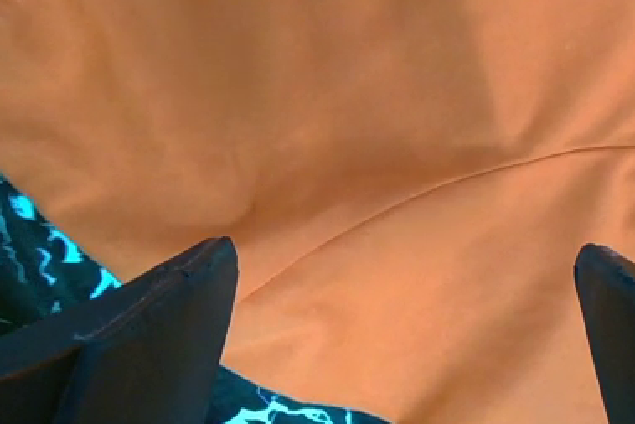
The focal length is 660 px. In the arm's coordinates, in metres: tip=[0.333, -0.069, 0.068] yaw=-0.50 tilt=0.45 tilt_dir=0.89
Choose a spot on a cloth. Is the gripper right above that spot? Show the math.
Cloth: at (418, 31)
Going straight down, the gripper lands at: (394, 167)
Offset right in the picture: about 0.006 m
Offset up in the picture: about 0.041 m
Picture right, in the arm's axes = (cos(yaw), sin(yaw)) = (cos(-0.50), sin(-0.50)) = (0.878, -0.479)
Picture up, in the arm's axes = (-sin(yaw), cos(yaw)) = (0.479, 0.878)
Move = offset right * picture right + offset up * picture up = 0.006 * (0.878, -0.479) + 0.041 * (0.479, 0.878) = (0.025, 0.033) m
Goal = tip + move = (0.333, -0.069) + (0.025, 0.033) = (0.358, -0.036) m
Length of the move = sqrt(0.025^2 + 0.033^2) = 0.041 m
Lined up (within 0.02 m)? 0.041 >= 0.02, so no
